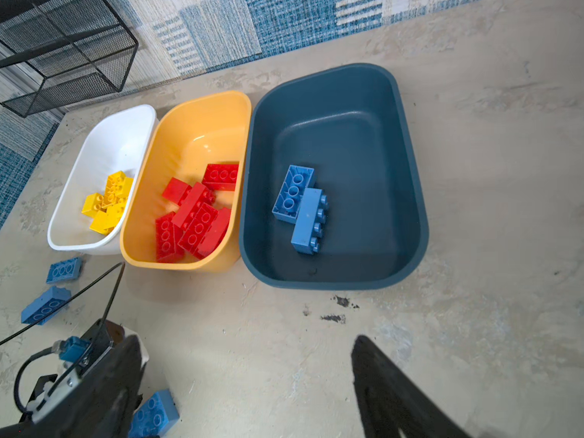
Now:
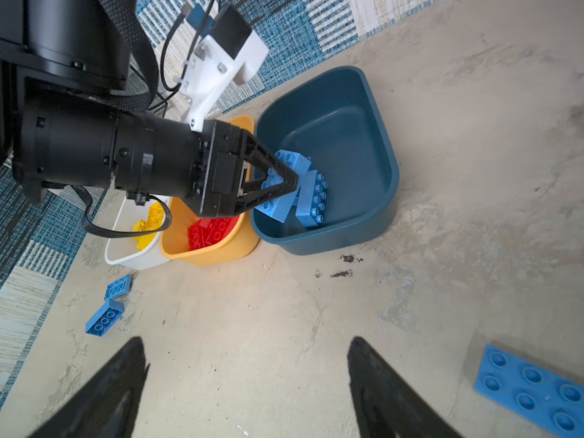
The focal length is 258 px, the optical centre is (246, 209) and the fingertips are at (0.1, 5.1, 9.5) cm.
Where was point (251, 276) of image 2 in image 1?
[229, 295]
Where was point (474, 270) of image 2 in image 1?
[478, 349]
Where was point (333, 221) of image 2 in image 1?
[330, 254]
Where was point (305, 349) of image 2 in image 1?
[284, 396]
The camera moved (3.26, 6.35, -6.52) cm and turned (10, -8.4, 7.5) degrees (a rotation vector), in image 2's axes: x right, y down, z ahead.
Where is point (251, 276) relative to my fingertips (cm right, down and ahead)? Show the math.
In image 1: (229, 295)
Lens distortion: small
Corrected for the turn = (229, 295) rotated by (-10, 8.4, -7.5) degrees = (283, 348)
Disparity in y = 348 - 276 = 72 px
Pixels from centre = 348 - 209 = 139 px
Depth = (focal length × move down - pixels from centre × move ahead) / disparity = (258 × 6.35 - 139 × (-6.52)) / 72 = (1638.3 - (-906.28)) / 72 = 2544.58 / 72 = 35.3 cm
Right of the camera ≈ 0.8 cm
Down from the camera ≈ 8.5 cm
Offset = (right, down, depth) - fingertips = (0.8, 8.5, 35.3) - (0.1, 5.1, 9.5) = (0.7, 3.4, 25.8) cm
Would closing now pinch that exact spot? no
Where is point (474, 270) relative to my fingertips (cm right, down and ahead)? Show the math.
In image 1: (478, 349)
Lens distortion: small
Corrected for the turn = (478, 349) rotated by (-10, 8.4, -7.5) degrees = (622, 402)
Disparity in x = 622 - 474 = 148 px
Pixels from centre = 622 - 246 = 376 px
Depth = (focal length × move right - pixels from centre × move ahead) / disparity = (258 × 3.26 - 376 × (-6.52)) / 148 = (841.08 - (-2451.52)) / 148 = 3292.6 / 148 = 22.2 cm
Right of the camera ≈ 19.7 cm
Down from the camera ≈ 4.9 cm
Offset = (right, down, depth) - fingertips = (19.7, 4.9, 22.2) - (0.1, 5.1, 9.5) = (19.6, -0.2, 12.7) cm
Would closing now pinch that exact spot? no
